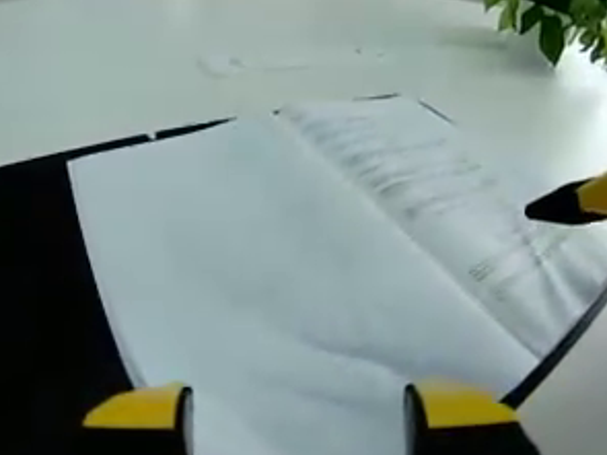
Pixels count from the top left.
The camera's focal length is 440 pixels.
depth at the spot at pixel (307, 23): 0.685 m
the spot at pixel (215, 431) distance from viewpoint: 0.171 m
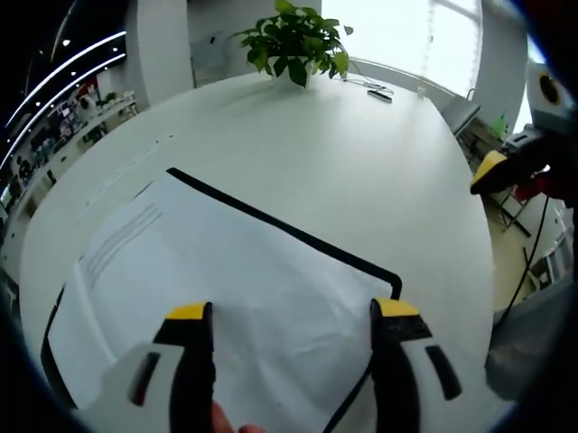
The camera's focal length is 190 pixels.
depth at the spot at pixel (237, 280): 0.129 m
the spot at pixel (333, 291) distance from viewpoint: 0.121 m
